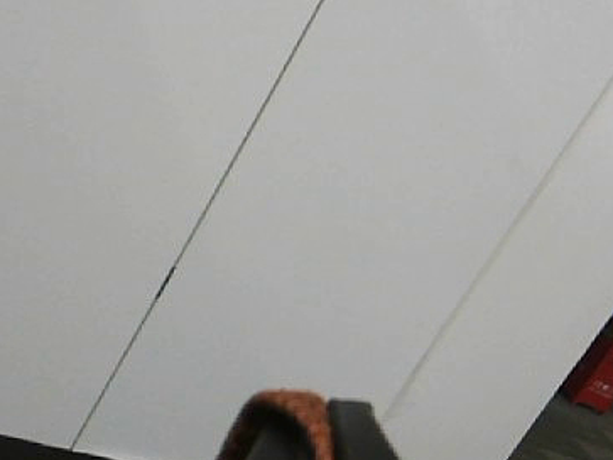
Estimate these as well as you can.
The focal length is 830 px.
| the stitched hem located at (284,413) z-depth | 10.9 centimeters. |
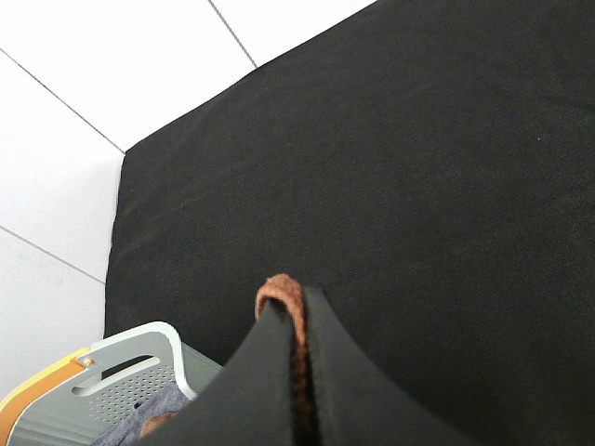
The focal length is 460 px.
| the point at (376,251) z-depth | 60.8 centimeters. |
